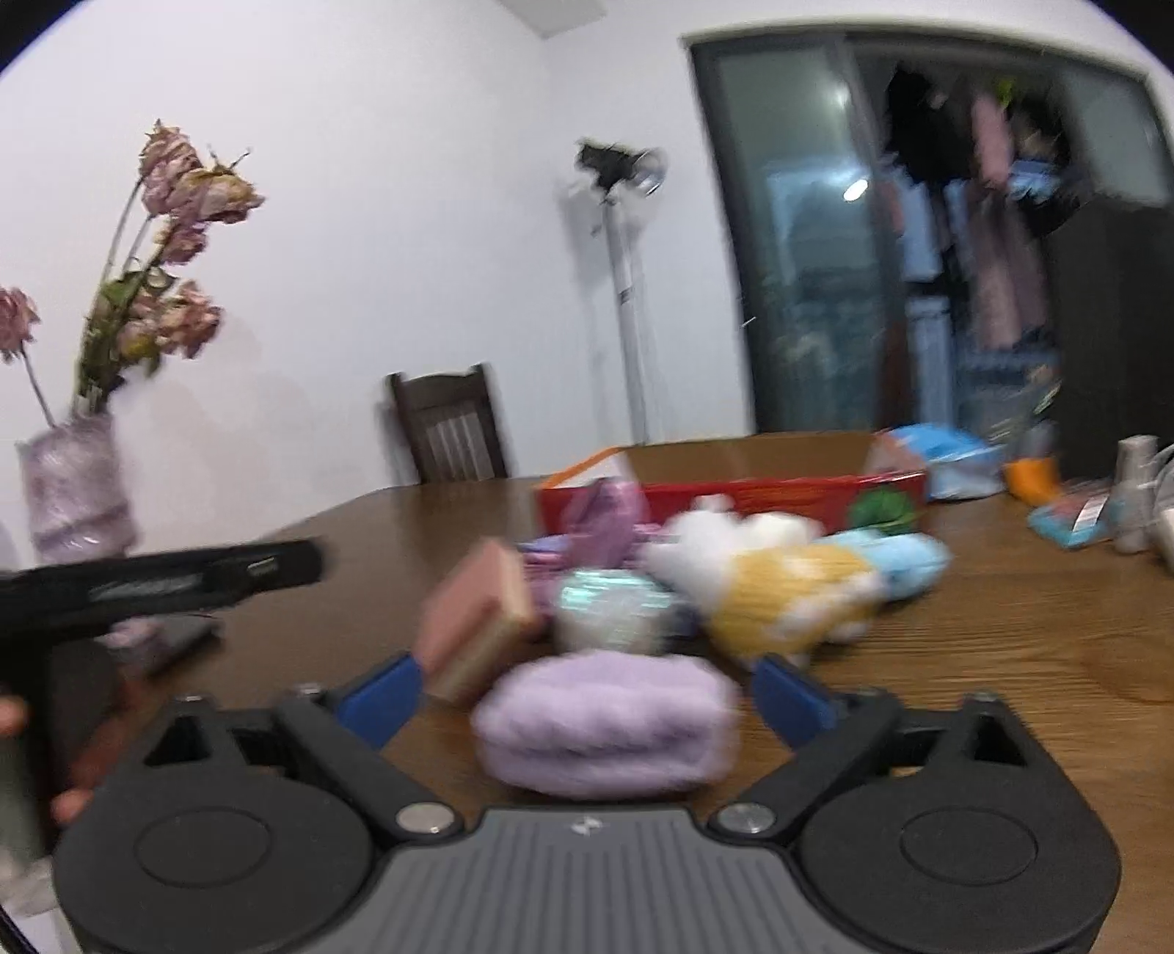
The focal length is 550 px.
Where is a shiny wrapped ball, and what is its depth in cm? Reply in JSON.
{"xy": [612, 610], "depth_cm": 28.5}
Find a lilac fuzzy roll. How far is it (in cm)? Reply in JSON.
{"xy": [604, 723], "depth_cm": 20.1}
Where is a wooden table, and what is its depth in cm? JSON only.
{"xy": [1026, 661], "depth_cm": 22.5}
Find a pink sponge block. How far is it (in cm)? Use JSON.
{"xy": [481, 613], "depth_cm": 27.7}
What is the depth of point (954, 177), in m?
1.725
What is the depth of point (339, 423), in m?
0.995
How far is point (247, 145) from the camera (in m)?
0.680
